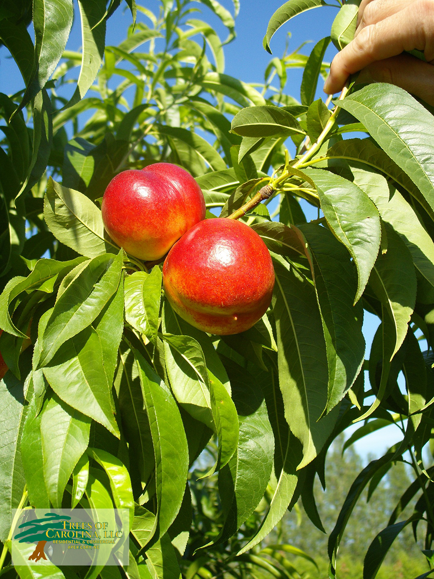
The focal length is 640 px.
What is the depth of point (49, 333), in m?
0.331
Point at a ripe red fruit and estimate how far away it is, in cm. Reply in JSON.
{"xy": [219, 277], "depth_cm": 36.1}
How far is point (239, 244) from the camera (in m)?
0.368
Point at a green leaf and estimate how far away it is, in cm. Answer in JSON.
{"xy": [302, 359], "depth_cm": 39.9}
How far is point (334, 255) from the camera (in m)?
0.394
